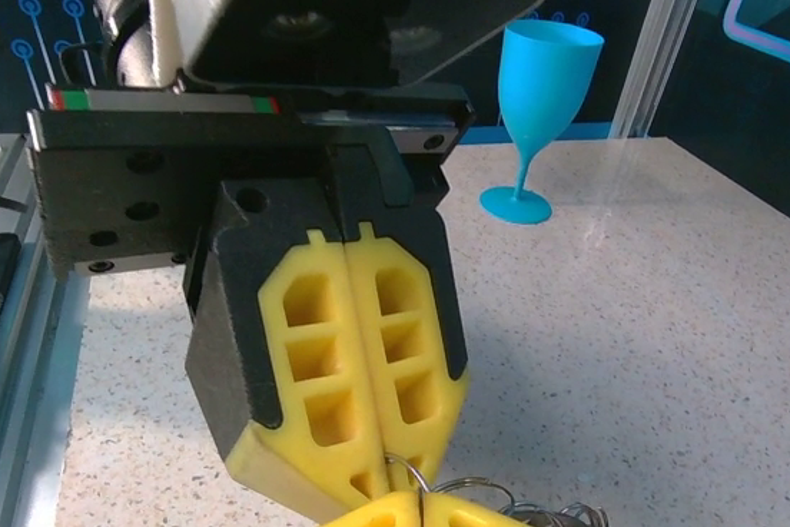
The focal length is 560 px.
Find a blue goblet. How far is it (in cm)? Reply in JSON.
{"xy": [548, 59], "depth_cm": 45.0}
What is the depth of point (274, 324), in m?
0.105
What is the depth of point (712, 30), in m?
0.693
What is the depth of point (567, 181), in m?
0.637
